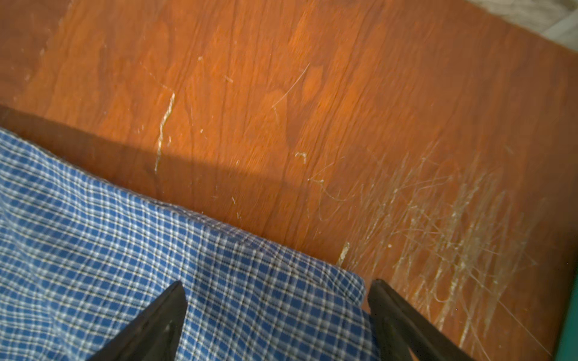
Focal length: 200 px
Prompt: How far away along the pointing direction is the cloth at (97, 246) from the gripper fingertips?
A. 30 millimeters B. 59 millimeters C. 15 millimeters D. 116 millimeters
Response: A

Prompt: How far does the cloth sit to either side of the jaws?
A. left 108 millimeters B. right 108 millimeters
Response: A

